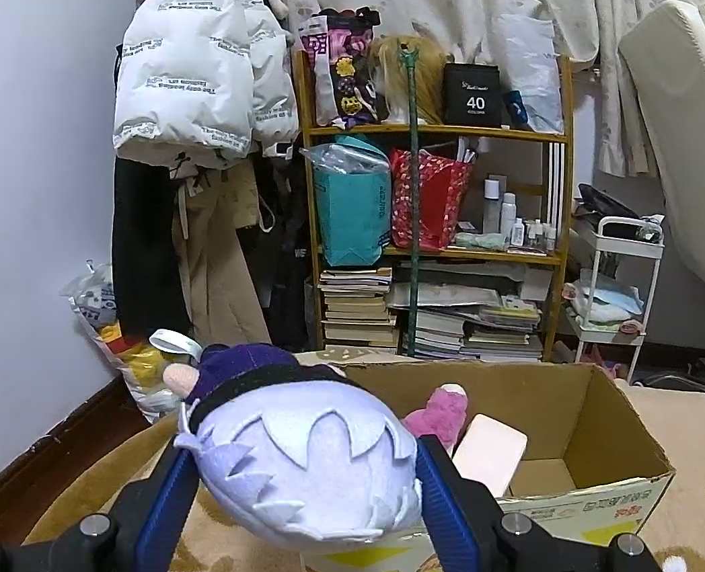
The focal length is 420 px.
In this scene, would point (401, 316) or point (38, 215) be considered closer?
point (38, 215)

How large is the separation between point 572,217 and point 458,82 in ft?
1.481

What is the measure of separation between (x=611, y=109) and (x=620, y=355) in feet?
2.665

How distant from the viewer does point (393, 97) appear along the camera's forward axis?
102.9 cm

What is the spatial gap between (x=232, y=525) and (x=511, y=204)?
3.550 ft

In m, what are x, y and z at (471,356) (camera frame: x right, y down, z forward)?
(0.348, 0.197, 1.164)

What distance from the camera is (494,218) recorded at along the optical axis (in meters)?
1.126

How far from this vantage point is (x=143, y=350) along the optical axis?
100.3 cm

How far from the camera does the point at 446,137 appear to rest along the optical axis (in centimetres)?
101.1

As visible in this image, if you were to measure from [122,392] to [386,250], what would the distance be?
0.923m

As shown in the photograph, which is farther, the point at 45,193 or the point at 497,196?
the point at 497,196

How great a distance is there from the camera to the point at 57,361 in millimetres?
912

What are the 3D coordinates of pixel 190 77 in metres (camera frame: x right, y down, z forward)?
(-0.294, -0.411, 0.683)

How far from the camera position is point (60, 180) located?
888mm

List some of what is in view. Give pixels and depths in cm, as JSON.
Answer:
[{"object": "open cardboard box", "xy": [601, 428], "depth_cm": 29.6}, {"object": "white cart", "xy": [617, 287], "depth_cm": 100.4}, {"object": "pale pink pack", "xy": [490, 452], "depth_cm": 29.5}, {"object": "cluttered bookshelf", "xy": [436, 199], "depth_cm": 103.6}, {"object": "lavender-haired plush doll", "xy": [305, 468], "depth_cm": 8.6}, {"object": "pink plush", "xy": [439, 411], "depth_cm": 28.1}]

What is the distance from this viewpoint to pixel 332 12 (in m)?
0.878

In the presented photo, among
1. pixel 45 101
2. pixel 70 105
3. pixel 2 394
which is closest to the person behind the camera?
pixel 2 394

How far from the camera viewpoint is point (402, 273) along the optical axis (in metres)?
1.142
